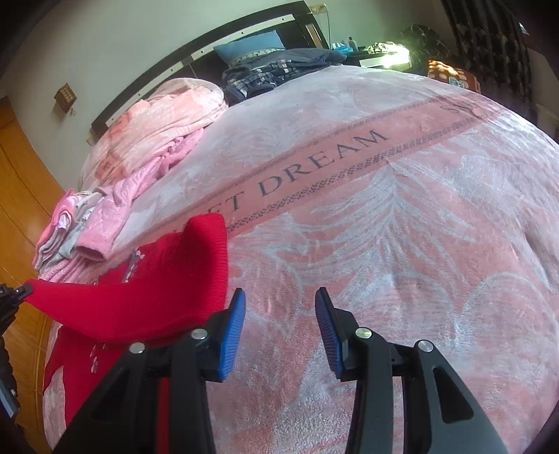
**Of the spot at (423, 244) and the red sweater at pixel (140, 297), which one is farther from the camera?**
The red sweater at pixel (140, 297) is more distant.

**Which of the bedspread at pixel (384, 244) and the spot at (173, 192) is at the front, depth-wise?**
I'd say the bedspread at pixel (384, 244).

**Estimate the real-world distance between the red sweater at pixel (140, 297) and the spot at (423, 244).**
My estimate is 32.1 centimeters.

**Given the spot at (276, 243) and the spot at (392, 256), return the one farther from the camera.**
That's the spot at (276, 243).

**Can you tell how far the spot at (319, 406) is from the camera?**
It's roughly 10.7 centimeters from the lens.

